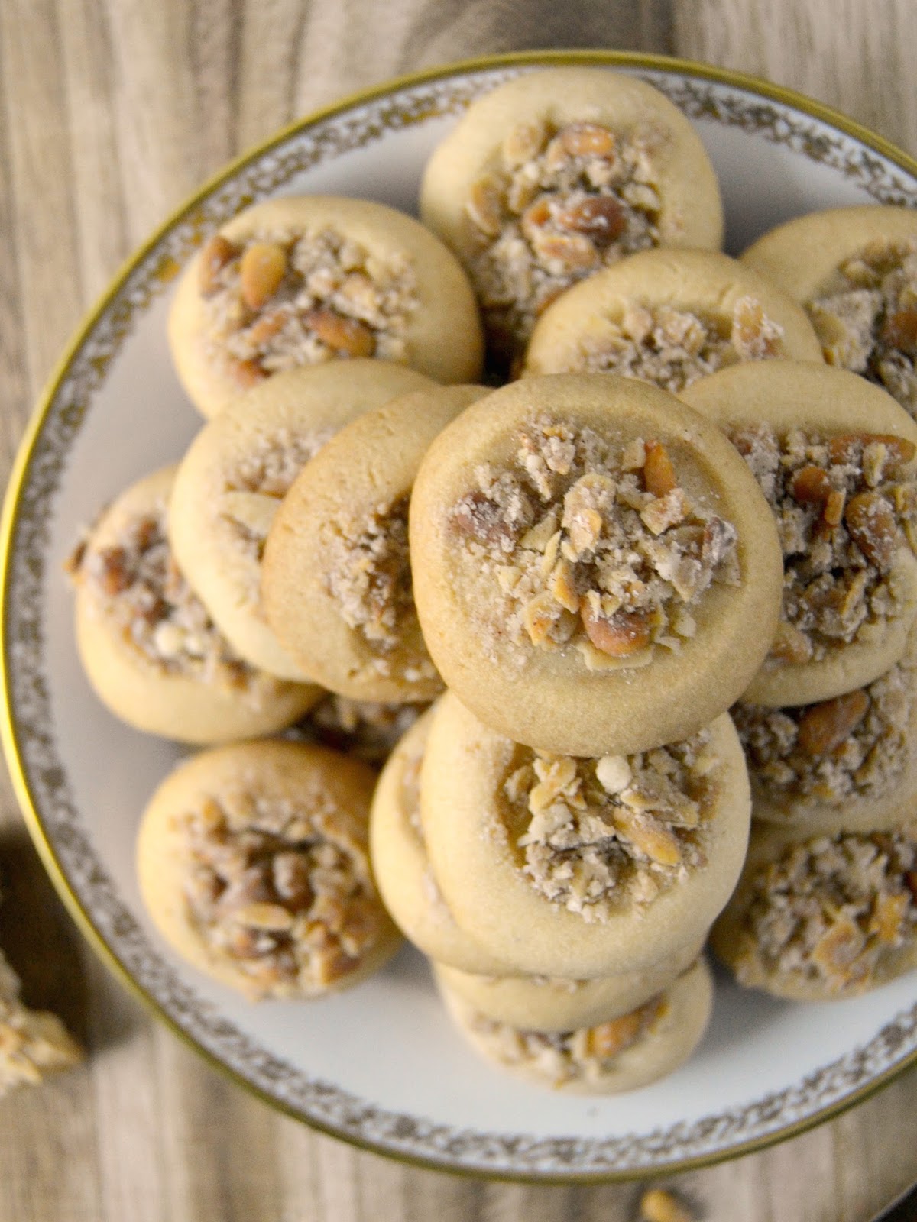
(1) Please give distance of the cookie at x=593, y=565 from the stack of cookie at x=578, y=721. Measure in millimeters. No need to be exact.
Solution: approx 25 millimeters
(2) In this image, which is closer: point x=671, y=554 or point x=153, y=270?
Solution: Point x=671, y=554 is closer.
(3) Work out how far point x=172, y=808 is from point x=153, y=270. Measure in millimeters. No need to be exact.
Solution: That's roughly 113 millimeters.
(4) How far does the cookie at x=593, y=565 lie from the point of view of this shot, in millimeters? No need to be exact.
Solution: Estimated at 251 millimeters.
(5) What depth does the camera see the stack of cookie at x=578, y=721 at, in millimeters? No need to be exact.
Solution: It's roughly 256 millimeters from the lens.
